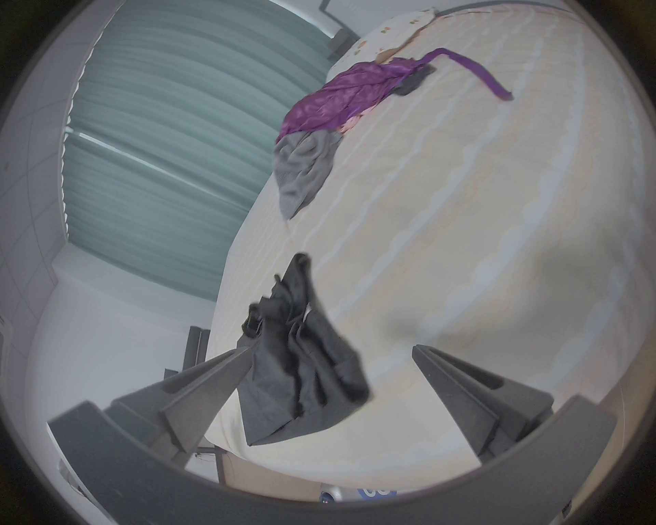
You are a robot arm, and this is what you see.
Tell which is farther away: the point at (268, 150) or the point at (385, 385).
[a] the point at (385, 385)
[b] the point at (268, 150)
[b]
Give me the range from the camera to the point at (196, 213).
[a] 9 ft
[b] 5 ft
[b]
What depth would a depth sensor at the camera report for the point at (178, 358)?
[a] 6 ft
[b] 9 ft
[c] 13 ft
[a]
